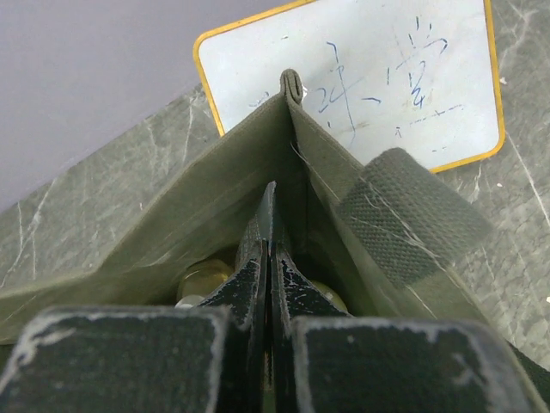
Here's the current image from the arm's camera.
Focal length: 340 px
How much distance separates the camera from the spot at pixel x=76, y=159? 495 mm
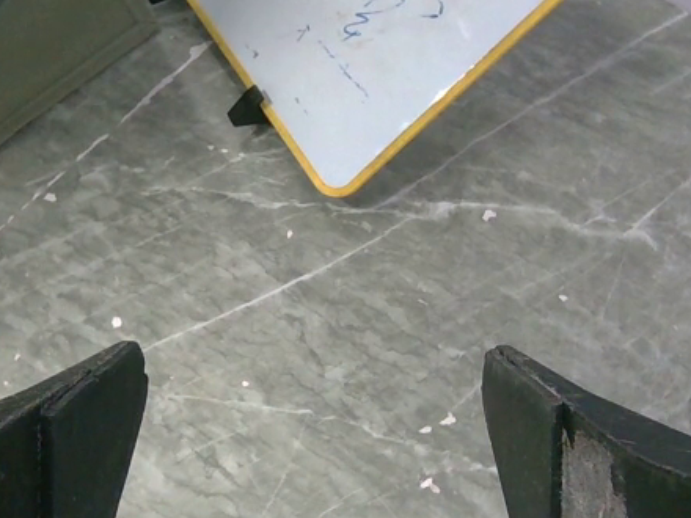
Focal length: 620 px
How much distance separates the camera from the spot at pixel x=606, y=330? 409 mm
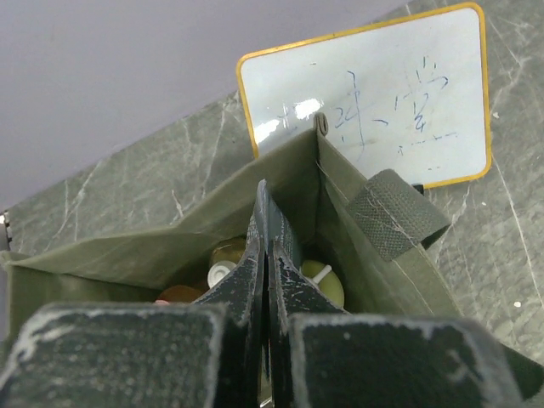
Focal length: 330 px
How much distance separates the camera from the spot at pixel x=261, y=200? 149 mm
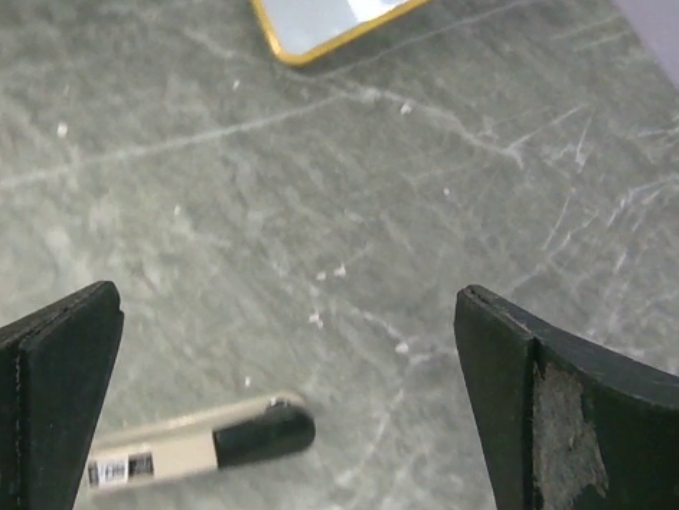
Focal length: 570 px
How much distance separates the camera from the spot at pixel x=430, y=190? 471 mm
